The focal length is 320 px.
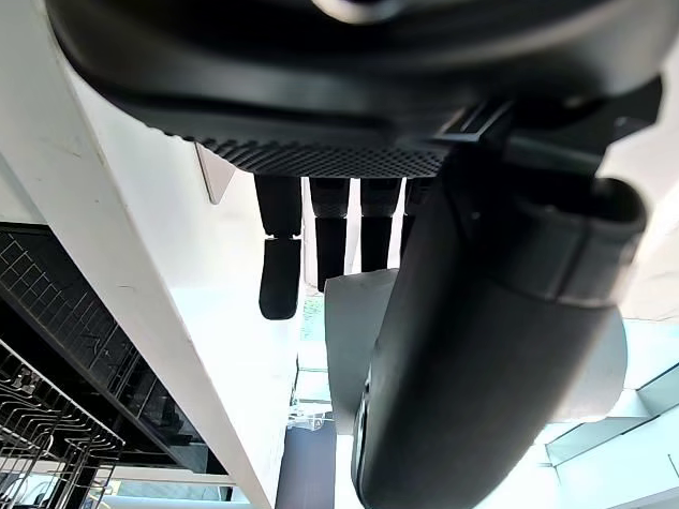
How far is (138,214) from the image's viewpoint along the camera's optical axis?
14.5 centimetres

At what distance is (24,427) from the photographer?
0.468 metres

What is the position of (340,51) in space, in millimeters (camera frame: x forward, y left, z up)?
(41, 0, 25)

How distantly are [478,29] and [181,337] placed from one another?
220 millimetres

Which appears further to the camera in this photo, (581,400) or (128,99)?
(581,400)

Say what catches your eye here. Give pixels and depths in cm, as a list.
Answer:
- cup [344,341]: 12.9 cm

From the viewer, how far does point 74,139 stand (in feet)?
0.387

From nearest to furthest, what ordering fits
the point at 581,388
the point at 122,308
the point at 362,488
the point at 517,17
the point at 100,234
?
the point at 517,17 < the point at 362,488 < the point at 581,388 < the point at 100,234 < the point at 122,308

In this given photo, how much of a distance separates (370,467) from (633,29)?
0.084 m

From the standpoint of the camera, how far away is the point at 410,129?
0.160 feet

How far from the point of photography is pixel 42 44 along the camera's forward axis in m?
0.098

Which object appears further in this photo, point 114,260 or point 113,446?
point 113,446

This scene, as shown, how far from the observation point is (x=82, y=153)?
122mm

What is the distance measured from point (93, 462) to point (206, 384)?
55.6 centimetres

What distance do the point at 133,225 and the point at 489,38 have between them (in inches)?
6.00

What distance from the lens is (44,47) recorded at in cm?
9.8

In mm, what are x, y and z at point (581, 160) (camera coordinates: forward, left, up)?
(43, -33, 13)

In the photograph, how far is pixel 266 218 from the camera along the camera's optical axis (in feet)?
0.470
